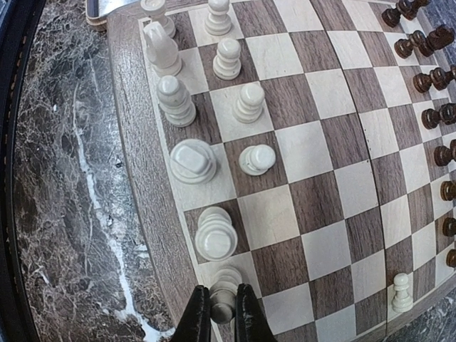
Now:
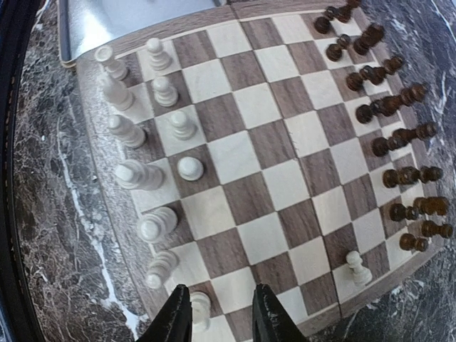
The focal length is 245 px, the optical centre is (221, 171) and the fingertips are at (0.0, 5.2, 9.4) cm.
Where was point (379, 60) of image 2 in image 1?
[440, 64]
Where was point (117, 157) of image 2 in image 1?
[154, 137]
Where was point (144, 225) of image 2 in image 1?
[210, 234]
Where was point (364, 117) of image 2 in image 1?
[431, 122]
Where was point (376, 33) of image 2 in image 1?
[446, 35]
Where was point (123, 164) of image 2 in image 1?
[187, 146]
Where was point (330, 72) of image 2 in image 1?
[400, 69]
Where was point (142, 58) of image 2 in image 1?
[194, 19]
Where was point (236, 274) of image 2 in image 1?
[292, 291]
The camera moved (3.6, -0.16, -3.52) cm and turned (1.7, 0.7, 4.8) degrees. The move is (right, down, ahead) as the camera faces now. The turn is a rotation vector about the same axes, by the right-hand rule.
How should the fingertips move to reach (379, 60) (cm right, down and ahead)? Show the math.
Same point in image 1: (440, 64)
Lens distortion: too large to triangulate
Depth by eye ≈ 18.6 cm
Right of the camera ≈ 15.3 cm
Down from the camera ≈ -10.8 cm
From the fingertips = (right, down, depth) - fingertips = (15.3, -10.8, 18.6) - (0.0, 5.2, 9.4) = (15.3, -16.0, 9.2) cm
Between the fingers? no
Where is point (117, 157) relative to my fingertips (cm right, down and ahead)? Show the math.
Same point in image 1: (154, 137)
Lens distortion: too large to triangulate
Depth by eye ≈ 16.5 cm
Right of the camera ≈ -7.5 cm
Down from the camera ≈ -1.0 cm
From the fingertips = (right, down, depth) - fingertips = (-7.5, -1.0, 16.5) - (0.0, 5.2, 9.4) = (-7.5, -6.2, 7.1) cm
Between the fingers? no
